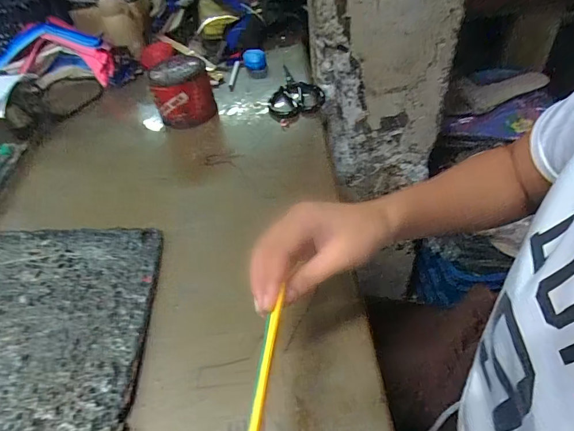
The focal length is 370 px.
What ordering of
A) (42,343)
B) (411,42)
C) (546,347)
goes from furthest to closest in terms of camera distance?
(411,42)
(42,343)
(546,347)

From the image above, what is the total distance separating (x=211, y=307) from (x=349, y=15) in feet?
1.428

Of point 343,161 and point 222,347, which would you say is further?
point 343,161

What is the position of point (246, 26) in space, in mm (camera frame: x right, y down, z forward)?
(-97, -454, 892)

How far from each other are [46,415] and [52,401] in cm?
1.1

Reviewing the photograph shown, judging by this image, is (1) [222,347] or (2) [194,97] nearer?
(1) [222,347]

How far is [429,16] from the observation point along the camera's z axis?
20.90 inches

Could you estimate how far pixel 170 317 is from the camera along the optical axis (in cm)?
39.9

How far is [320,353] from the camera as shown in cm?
35.6

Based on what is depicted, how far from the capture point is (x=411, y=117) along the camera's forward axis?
647 millimetres

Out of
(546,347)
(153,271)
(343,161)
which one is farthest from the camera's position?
(343,161)

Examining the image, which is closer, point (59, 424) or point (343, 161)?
point (59, 424)

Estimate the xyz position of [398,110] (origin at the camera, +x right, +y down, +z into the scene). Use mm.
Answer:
(191, -180, 636)

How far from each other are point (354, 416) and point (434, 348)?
21.7 centimetres

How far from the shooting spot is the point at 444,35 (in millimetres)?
550

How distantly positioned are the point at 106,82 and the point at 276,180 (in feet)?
1.612

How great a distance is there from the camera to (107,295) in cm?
41.1

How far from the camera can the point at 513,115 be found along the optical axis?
815 millimetres

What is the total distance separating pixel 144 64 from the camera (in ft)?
2.849

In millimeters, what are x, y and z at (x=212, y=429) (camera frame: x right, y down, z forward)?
(-65, 185, 322)

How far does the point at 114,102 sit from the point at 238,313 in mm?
606

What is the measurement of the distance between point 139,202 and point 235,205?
161mm

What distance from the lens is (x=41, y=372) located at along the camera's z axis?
0.350 m
